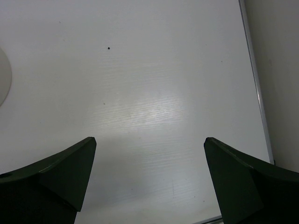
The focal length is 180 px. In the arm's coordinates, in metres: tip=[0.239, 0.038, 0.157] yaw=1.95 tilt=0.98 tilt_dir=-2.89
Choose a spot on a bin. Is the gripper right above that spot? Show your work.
Bin: at (3, 77)
Going straight down, the gripper lands at: (131, 138)
Offset right in the image ≈ -0.190 m
Offset up in the image ≈ 0.090 m
Image right, in the arm's axes = (cos(yaw), sin(yaw)) = (cos(1.95), sin(1.95)) = (-0.370, 0.929)
Image up, in the arm's axes = (-sin(yaw), cos(yaw)) = (-0.929, -0.370)
Move = offset right * image right + offset up * image up = -0.190 * (-0.370, 0.929) + 0.090 * (-0.929, -0.370) = (-0.013, -0.210) m
Target = tip + move = (0.239, 0.038) + (-0.013, -0.210) = (0.226, -0.172) m
Length of the move = sqrt((-0.013)^2 + (-0.210)^2) = 0.210 m
Lined up (within 0.02 m)? 0.210 >= 0.02, so no
